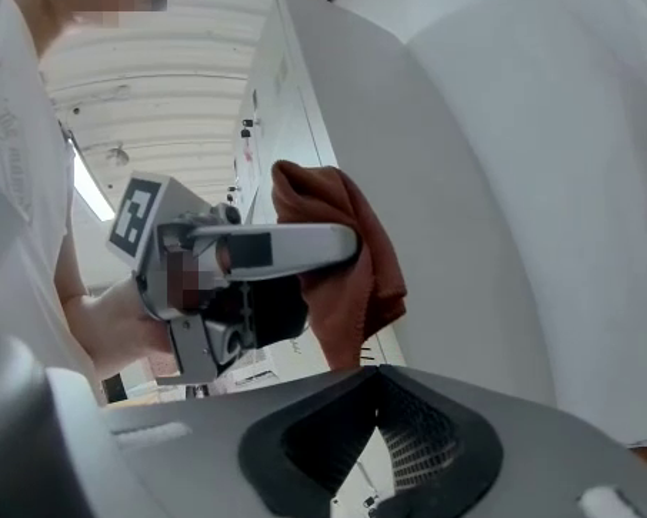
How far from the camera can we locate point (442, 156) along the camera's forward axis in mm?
299

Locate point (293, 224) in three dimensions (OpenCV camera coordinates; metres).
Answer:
(-0.018, -0.020, 0.130)

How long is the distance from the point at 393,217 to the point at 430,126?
10.20 inches

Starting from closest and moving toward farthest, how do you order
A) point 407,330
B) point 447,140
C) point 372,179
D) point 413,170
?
point 407,330 < point 372,179 < point 413,170 < point 447,140

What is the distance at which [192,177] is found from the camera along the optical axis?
2333 mm

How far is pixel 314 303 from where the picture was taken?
137mm

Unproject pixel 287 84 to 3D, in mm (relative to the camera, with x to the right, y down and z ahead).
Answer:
(-70, -274, 298)

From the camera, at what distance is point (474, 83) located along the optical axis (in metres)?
0.348

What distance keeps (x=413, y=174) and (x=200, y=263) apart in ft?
0.798

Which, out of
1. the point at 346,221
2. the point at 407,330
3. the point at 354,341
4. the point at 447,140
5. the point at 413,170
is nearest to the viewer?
the point at 354,341

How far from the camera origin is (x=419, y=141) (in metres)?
0.281

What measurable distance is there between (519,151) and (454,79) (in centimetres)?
26.8

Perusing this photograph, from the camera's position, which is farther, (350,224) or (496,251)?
(496,251)

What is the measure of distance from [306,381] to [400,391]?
0.040 metres

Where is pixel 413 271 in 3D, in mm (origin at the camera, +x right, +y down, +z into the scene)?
(85, 12, 193)

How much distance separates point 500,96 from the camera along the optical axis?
1.003ft

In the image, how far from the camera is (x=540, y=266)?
30.0 cm

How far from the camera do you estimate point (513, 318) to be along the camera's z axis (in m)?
0.256

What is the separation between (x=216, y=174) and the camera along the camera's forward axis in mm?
2433

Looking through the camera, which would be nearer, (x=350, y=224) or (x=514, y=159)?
(x=350, y=224)

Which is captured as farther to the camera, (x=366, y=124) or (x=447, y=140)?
(x=447, y=140)

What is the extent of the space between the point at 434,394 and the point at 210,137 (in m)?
2.494

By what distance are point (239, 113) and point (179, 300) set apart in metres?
0.840
